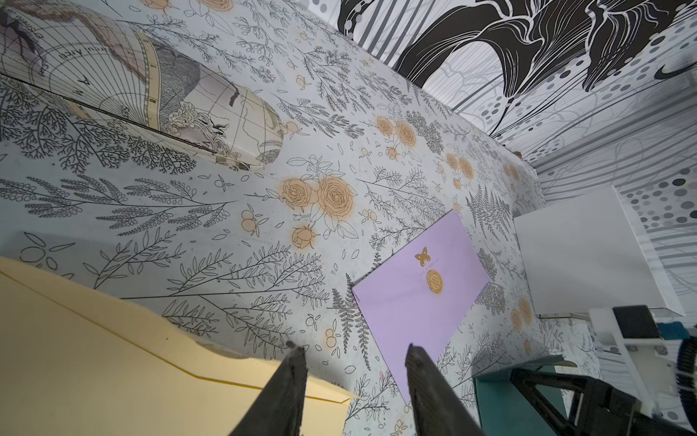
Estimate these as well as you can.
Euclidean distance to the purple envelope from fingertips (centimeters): 18.9
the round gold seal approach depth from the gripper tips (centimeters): 16.7
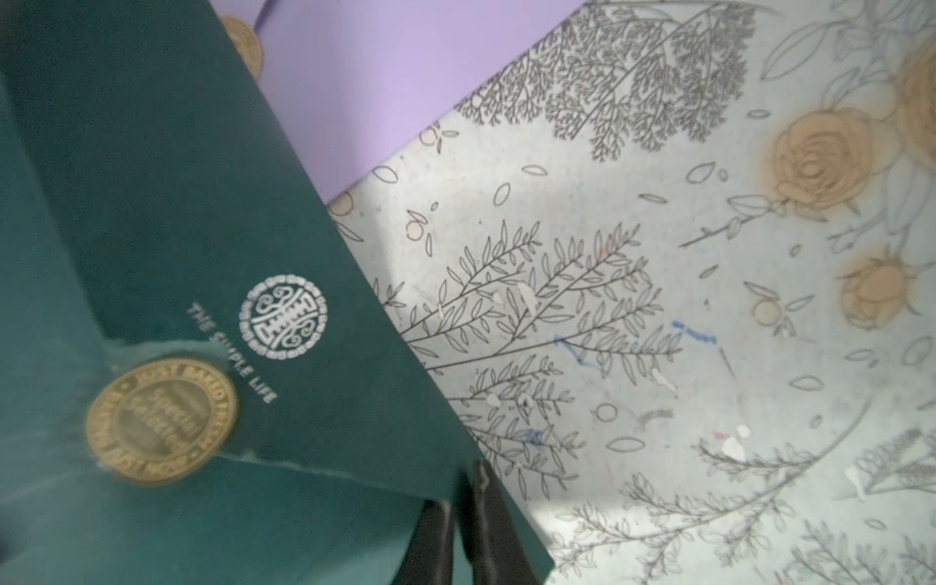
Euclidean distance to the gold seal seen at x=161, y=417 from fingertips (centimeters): 7.4
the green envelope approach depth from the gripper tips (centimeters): 1.8
